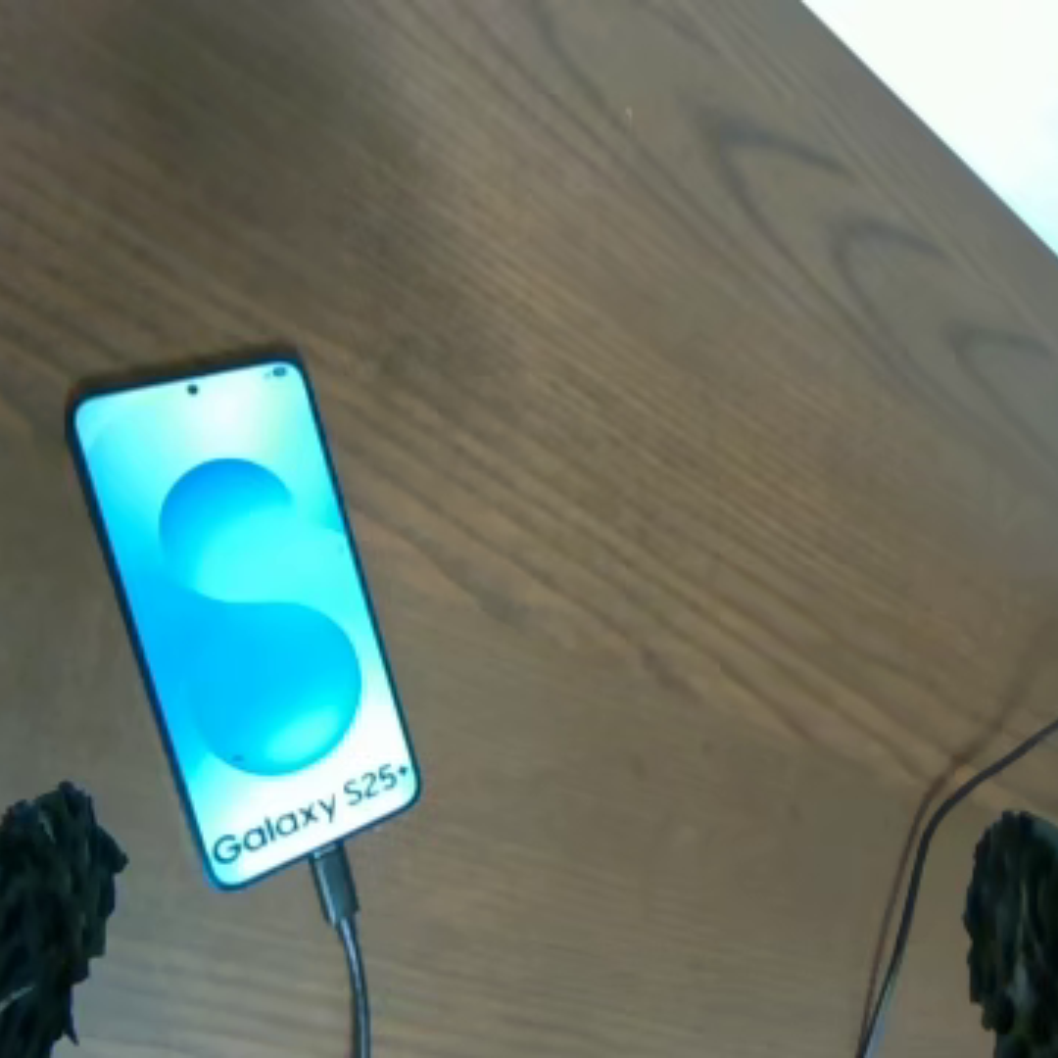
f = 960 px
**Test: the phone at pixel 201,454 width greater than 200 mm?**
No

